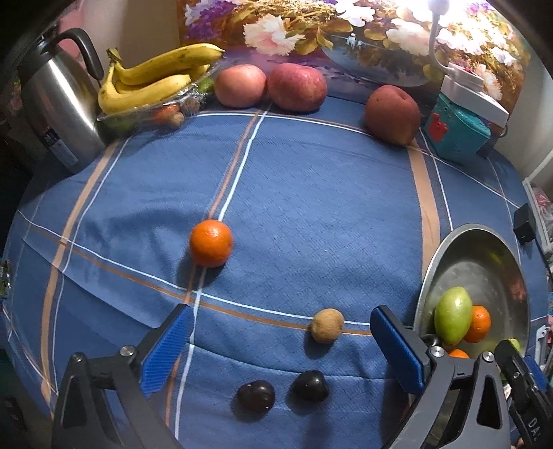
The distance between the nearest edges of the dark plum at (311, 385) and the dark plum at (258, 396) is 13 millimetres.
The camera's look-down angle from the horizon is 64°.
